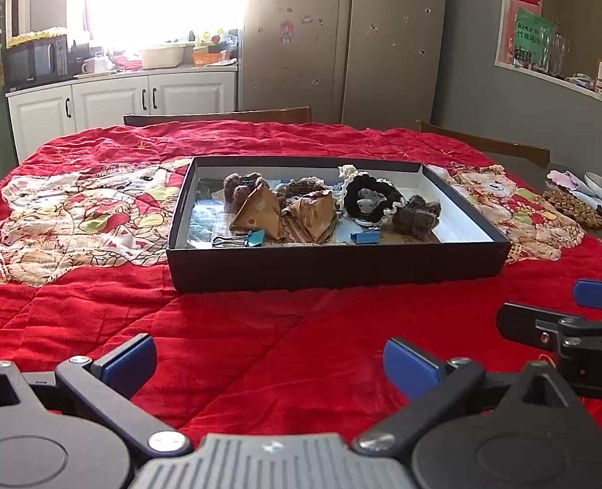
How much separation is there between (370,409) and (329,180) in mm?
324

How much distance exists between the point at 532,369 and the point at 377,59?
160.0 centimetres

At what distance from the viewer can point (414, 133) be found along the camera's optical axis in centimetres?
74.8

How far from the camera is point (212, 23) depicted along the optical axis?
1736 mm

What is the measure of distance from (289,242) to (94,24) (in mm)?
2330

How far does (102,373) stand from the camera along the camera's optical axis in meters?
0.094

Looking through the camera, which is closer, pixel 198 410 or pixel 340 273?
pixel 198 410

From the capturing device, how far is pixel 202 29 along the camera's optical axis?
5.711 feet

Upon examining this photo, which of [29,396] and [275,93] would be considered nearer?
[29,396]

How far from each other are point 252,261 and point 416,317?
0.137m

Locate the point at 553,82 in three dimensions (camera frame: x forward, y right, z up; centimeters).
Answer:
(91.5, 87.8, 55.4)

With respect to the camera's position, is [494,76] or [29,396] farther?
[494,76]

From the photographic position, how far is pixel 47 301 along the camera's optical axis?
242 mm

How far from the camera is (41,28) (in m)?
1.509

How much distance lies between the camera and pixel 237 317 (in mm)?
260

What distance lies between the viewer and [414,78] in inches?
58.30

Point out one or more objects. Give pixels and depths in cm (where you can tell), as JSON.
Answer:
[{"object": "shallow black box", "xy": [338, 261], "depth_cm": 28.3}, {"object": "red quilted cloth", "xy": [36, 292], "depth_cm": 25.0}, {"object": "blue binder clip", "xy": [249, 237]}, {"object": "black-and-white crocheted scrunchie", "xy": [370, 198], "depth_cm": 39.9}]

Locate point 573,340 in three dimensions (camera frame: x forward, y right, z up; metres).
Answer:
(0.108, 0.108, -0.037)
